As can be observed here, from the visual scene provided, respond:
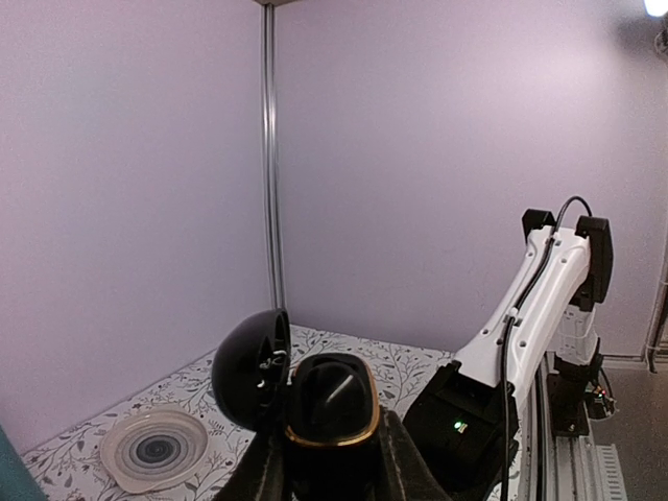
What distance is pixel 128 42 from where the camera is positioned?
1.763 ft

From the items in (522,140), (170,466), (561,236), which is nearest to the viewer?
(561,236)

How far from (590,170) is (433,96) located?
1.280ft

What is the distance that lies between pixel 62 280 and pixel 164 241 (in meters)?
0.240

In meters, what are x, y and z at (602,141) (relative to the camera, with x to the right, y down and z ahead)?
(0.580, -0.223, 0.585)

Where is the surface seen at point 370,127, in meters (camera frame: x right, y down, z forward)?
(0.096, -0.286, 0.831)

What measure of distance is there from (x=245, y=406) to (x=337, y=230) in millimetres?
853

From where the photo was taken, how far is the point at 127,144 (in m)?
0.586

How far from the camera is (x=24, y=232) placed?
42.0 centimetres

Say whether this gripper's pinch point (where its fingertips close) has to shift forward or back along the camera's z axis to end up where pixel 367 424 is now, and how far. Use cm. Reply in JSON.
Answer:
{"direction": "back", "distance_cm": 2.1}

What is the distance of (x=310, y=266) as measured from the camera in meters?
0.987

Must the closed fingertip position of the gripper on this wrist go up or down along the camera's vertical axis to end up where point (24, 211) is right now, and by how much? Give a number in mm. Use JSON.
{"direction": "up", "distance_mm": 106}

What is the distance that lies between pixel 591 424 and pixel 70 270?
37.24 inches

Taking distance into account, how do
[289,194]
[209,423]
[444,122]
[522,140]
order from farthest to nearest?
[289,194] → [444,122] → [522,140] → [209,423]

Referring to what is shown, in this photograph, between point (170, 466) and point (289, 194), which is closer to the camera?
point (170, 466)

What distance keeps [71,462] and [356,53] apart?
1050 millimetres

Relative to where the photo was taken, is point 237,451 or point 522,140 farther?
point 522,140

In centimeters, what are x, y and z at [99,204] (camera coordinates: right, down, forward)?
(-41.6, -7.5, 54.7)

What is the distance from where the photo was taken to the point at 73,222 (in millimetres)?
502

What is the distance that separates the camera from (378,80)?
796mm

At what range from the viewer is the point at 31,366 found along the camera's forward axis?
16.76 inches

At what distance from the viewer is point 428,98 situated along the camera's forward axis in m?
0.751

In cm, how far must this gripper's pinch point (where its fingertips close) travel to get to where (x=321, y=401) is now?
2.5

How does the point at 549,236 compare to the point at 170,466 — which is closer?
the point at 549,236

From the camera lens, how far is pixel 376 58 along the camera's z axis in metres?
0.786

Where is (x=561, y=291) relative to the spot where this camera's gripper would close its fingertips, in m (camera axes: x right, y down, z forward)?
(0.201, -0.012, 0.172)

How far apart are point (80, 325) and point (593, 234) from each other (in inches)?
29.77
